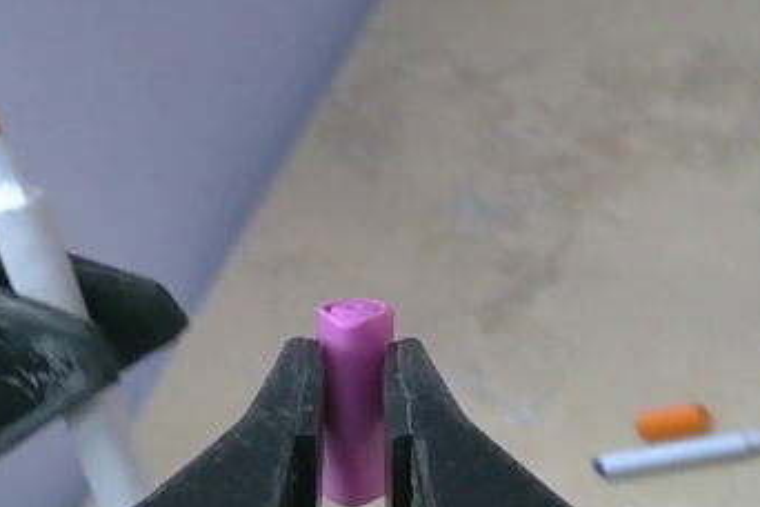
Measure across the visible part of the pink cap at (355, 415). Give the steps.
True span ≈ 3.0 cm
Edges: (355, 299), (355, 505)
Span in pixels = 505 - 299 = 206 px
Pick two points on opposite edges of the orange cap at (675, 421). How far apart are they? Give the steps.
True span ≈ 3.3 cm
Edges: (636, 426), (711, 418)
Span in pixels = √((711 - 636)² + (426 - 418)²) = 75 px
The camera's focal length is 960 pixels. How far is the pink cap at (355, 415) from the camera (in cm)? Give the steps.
Depth = focal length × true span / span in pixels = 960 × 3.0 / 206 = 14.0 cm
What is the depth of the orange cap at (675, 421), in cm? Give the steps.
Depth = focal length × true span / span in pixels = 960 × 3.3 / 75 = 42.2 cm
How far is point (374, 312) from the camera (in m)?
0.14
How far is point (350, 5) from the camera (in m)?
0.84
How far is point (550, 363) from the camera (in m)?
0.50
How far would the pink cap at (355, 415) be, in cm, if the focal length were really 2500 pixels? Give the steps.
Depth = focal length × true span / span in pixels = 2500 × 3.0 / 206 = 36.4 cm
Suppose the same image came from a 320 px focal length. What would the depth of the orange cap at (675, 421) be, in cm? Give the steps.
Depth = focal length × true span / span in pixels = 320 × 3.3 / 75 = 14.1 cm
